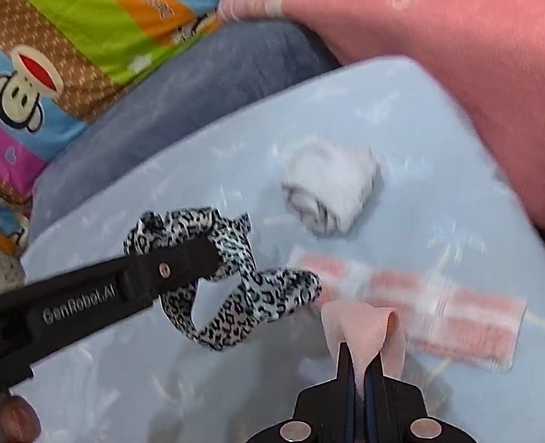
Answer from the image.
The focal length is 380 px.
> What's the depth of point (x=116, y=141) in this frame? (Unit: centimeters) Roughly is fine. Use a full sentence.
Seen from the camera, point (x=116, y=141) lies at a depth of 70 cm.
> how about point (x=530, y=378), is it farther than 20 cm from the camera
Write 1 for yes and 0 for no.
0
> Tell me which of point (x=69, y=265) and point (x=347, y=144) sits nearer to the lens. Use a full sentence.
Of point (x=69, y=265) and point (x=347, y=144), the one in front from the camera's view is point (x=347, y=144).
> how far away is point (x=116, y=141) from point (x=69, y=265)
(Unit: centimeters) Roughly is fine. Use a full sentence.
The estimated distance from point (x=116, y=141) to point (x=69, y=265) is 31 cm.
> What is the distance between the camera and point (x=523, y=205)? (Unit: centimeters) Roughly is fine. Use a full sentence.
Point (x=523, y=205) appears at a camera distance of 37 cm.
> Depth-wise, which is further back, point (x=411, y=113) or point (x=199, y=144)? Use a full sentence.
Between point (x=411, y=113) and point (x=199, y=144), the greater distance from the camera belongs to point (x=199, y=144).
